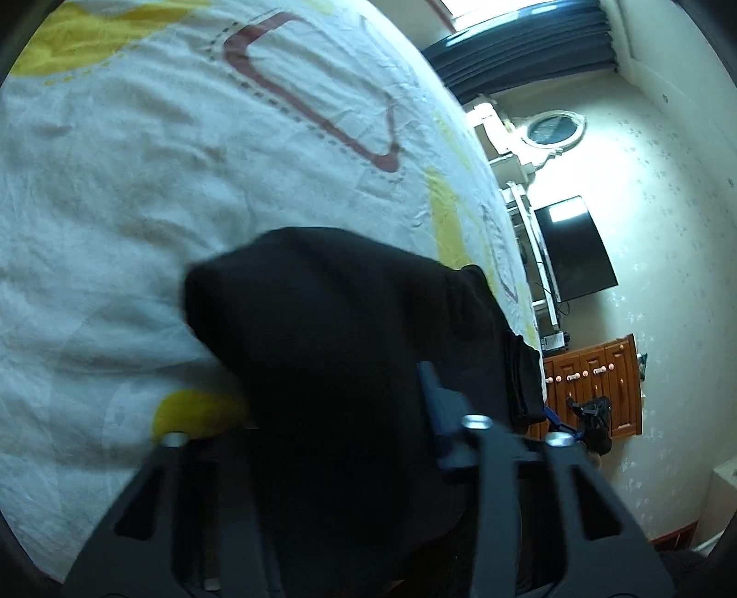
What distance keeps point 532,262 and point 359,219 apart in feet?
7.298

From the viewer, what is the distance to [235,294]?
0.264 feet

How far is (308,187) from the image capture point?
15.1 centimetres

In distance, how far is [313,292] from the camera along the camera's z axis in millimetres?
98

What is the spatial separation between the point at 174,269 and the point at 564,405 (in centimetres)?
198.9

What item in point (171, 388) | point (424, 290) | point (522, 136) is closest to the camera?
point (171, 388)

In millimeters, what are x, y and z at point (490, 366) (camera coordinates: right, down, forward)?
(135, 76, 290)

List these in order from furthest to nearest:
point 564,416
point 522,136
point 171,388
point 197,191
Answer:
point 522,136 > point 564,416 > point 197,191 > point 171,388

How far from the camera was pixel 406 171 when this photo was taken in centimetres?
28.0

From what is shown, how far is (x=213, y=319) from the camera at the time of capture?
0.264 feet

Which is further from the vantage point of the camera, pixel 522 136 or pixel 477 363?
pixel 522 136

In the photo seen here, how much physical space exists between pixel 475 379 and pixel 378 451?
0.583 feet

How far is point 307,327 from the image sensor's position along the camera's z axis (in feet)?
0.295

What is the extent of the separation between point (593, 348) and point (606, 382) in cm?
25.0

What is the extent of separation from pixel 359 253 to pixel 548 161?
313.9 cm

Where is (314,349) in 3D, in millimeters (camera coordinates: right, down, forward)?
(-17, 16, 89)

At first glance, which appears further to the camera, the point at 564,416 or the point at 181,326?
the point at 564,416

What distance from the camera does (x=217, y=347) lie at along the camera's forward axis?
0.274 feet

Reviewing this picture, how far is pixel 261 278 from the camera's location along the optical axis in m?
0.088

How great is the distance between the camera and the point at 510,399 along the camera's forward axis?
0.340m

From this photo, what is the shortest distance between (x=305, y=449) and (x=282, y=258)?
6.9 centimetres

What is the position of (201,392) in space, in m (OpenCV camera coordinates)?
(-0.056, 0.032, 0.080)

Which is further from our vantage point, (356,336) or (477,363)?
(477,363)
